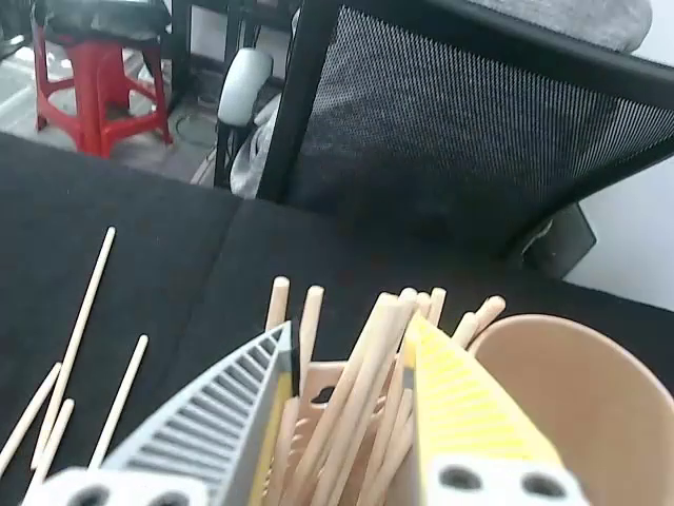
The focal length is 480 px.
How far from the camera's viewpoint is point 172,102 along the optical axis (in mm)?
1819

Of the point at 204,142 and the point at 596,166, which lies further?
the point at 204,142

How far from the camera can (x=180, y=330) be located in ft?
1.155

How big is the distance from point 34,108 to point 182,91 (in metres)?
0.526

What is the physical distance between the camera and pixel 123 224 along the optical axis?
411 mm

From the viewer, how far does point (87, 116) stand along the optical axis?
4.629 ft

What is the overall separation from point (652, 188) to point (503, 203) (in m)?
0.662

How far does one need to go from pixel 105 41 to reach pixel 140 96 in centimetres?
47.8

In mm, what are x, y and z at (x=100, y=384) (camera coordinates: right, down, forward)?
(-146, 88, 311)

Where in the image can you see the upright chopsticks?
(363,391)

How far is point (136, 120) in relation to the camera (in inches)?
59.94

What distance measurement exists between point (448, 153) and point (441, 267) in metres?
0.156

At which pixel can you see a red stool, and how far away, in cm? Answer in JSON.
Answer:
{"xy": [100, 79], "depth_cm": 137.7}

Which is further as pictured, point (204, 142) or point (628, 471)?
point (204, 142)

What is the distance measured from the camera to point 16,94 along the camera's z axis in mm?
1641

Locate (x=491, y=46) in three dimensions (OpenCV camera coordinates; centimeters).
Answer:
(13.2, -16.1, 38.4)

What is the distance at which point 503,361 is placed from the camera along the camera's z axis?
0.189 m

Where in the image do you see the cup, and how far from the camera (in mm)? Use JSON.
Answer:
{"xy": [569, 391], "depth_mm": 193}

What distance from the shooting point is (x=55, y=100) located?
1.602 metres

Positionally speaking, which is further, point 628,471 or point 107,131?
point 107,131
